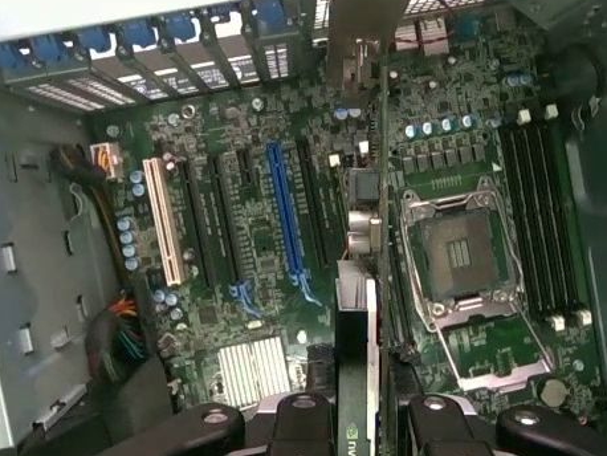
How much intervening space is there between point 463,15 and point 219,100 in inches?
6.93

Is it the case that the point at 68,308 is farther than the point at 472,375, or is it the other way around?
the point at 472,375

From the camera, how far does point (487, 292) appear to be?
1.213ft

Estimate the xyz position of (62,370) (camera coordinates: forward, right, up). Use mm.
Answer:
(279, -123, -73)

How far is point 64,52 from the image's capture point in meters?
0.245

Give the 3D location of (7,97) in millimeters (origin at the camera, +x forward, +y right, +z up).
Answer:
(268, -150, 66)

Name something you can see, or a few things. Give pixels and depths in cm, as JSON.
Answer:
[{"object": "gpu", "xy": [370, 325], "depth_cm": 13.5}, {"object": "processor socket", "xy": [459, 253], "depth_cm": 36.9}]

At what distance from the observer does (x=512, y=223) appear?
0.369 m

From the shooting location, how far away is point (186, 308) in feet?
1.217

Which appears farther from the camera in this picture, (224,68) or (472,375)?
(472,375)

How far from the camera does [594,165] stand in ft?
1.107

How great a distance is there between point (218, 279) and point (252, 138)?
100 mm

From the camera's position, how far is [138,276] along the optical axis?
0.367 meters

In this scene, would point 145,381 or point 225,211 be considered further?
point 225,211

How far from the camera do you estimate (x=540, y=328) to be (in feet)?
1.226

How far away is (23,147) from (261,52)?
13.4cm

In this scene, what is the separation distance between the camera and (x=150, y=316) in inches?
14.26

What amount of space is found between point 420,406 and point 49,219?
0.250 m
